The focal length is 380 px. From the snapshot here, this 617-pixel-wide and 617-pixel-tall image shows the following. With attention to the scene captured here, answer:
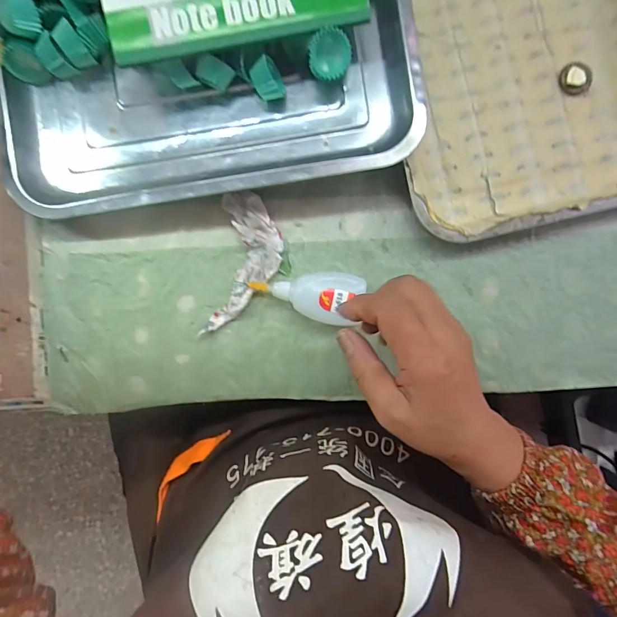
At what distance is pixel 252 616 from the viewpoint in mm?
199

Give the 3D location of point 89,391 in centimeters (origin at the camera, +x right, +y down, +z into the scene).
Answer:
(-19.9, 7.5, 34.8)

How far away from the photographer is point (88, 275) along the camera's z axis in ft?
1.133

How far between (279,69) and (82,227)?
224 millimetres

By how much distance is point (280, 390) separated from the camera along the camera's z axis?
0.355 meters

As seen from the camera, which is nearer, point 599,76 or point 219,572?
point 219,572

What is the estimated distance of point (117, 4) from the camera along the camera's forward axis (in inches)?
11.22

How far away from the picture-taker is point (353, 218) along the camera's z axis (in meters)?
0.352

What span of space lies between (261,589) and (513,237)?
1.115 ft

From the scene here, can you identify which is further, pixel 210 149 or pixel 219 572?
pixel 210 149

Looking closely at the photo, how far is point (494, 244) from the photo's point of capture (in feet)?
1.163

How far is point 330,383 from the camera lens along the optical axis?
1.163 feet

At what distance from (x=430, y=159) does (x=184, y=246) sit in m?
0.238

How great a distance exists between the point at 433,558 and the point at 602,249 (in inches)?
12.61

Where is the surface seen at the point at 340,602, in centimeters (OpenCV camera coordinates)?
(1.7, 15.4, 20.1)

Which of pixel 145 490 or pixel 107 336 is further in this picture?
pixel 145 490

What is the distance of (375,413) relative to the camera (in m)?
0.261

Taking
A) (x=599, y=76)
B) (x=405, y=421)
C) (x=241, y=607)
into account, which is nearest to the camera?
(x=241, y=607)

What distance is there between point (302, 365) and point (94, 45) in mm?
323

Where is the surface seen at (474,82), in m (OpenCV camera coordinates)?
(0.152, -0.207, 0.351)

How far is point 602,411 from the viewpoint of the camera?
0.629 meters

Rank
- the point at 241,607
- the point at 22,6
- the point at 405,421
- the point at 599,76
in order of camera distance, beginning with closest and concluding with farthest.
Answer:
the point at 241,607 → the point at 405,421 → the point at 22,6 → the point at 599,76

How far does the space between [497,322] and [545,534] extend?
0.170 m
